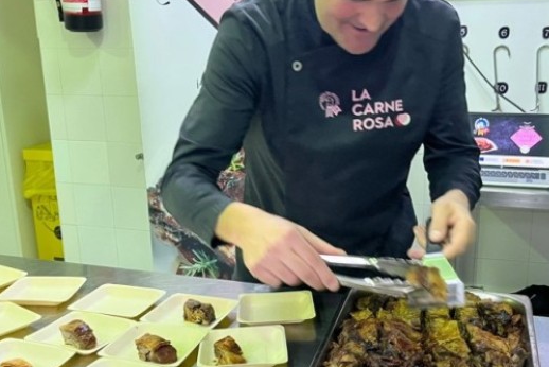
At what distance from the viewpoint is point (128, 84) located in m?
3.52

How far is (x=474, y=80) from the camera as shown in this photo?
2979 millimetres

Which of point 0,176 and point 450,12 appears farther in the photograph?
point 0,176

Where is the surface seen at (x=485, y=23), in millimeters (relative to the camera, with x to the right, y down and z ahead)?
(1000, -754, 2903)

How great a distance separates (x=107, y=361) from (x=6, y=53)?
342cm

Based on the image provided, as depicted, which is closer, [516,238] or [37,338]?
[37,338]

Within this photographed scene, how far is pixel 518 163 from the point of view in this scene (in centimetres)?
263

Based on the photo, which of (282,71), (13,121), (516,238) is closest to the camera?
(282,71)

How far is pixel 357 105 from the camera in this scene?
163cm

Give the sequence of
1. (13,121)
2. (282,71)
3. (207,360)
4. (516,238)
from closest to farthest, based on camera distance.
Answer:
1. (207,360)
2. (282,71)
3. (516,238)
4. (13,121)

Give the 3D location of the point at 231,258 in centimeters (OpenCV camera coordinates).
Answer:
(-20, 34, 288)

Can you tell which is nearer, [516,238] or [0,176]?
[516,238]

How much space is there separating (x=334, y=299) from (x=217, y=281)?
35cm

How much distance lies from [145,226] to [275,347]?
2454mm

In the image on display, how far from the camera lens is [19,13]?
13.9 feet

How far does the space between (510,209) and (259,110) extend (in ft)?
6.25

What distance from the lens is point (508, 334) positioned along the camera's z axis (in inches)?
51.9

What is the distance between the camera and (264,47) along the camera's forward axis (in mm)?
1574

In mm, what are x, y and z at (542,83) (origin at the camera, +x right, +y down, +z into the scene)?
(1254, -470, 2874)

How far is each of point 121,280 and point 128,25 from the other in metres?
2.04

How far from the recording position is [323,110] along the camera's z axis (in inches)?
63.8

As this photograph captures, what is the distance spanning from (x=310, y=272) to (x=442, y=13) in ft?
2.85

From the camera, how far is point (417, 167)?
2938 millimetres
